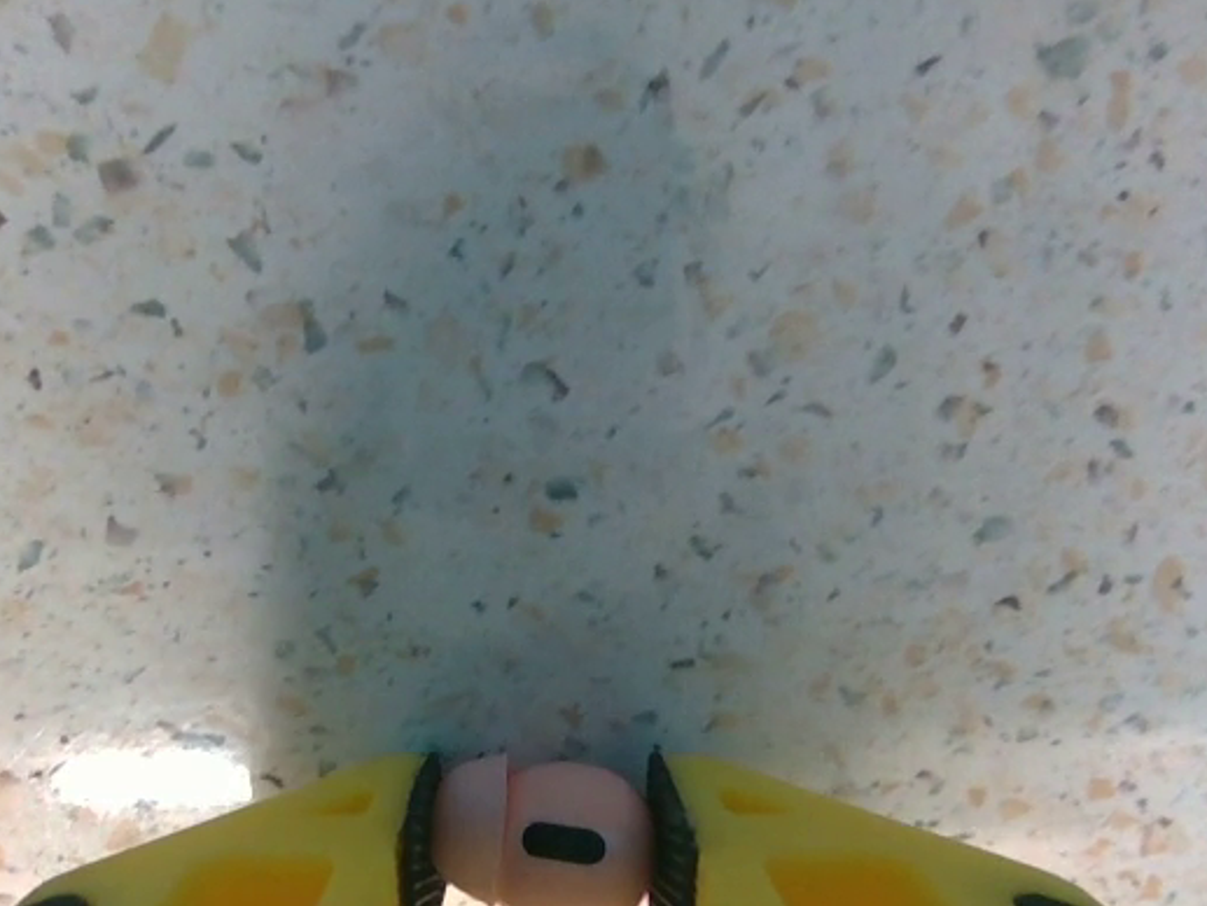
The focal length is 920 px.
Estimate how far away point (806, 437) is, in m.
0.086
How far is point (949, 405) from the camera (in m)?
0.086
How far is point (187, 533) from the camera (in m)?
0.087
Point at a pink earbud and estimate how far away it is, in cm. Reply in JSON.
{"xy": [545, 839], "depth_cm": 8.6}
